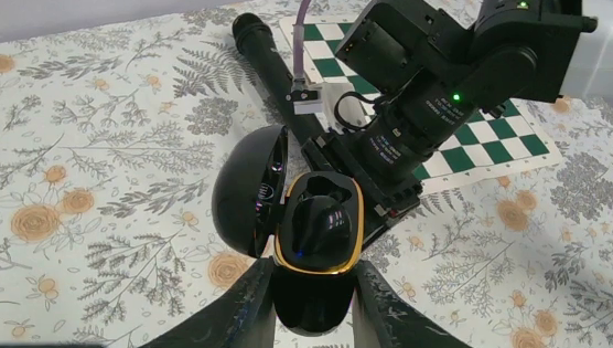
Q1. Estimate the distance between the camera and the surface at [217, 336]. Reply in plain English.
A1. Estimated at 83 mm.

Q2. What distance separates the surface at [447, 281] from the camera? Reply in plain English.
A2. Around 511 mm.

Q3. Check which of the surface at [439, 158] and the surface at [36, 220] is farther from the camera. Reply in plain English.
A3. Looks like the surface at [439, 158].

